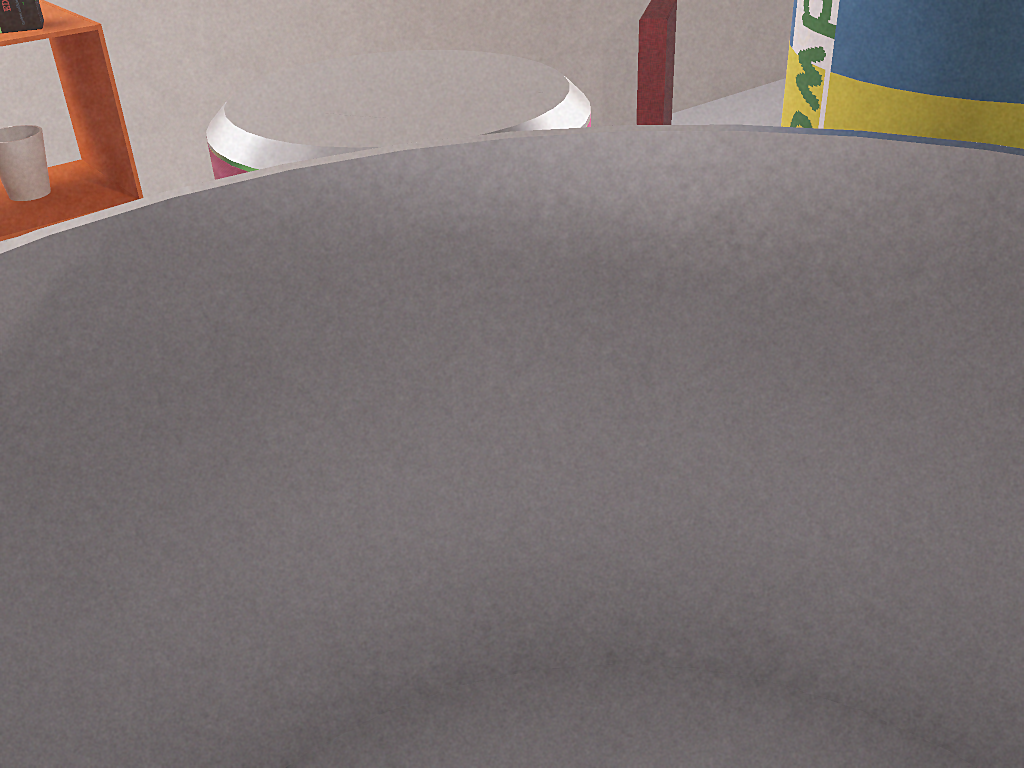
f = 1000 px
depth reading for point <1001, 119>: 15.4 cm
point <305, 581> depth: 17.5 cm
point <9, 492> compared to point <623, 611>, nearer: point <9, 492>
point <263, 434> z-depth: 15.8 cm
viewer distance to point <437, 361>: 16.7 cm
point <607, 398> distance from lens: 17.5 cm
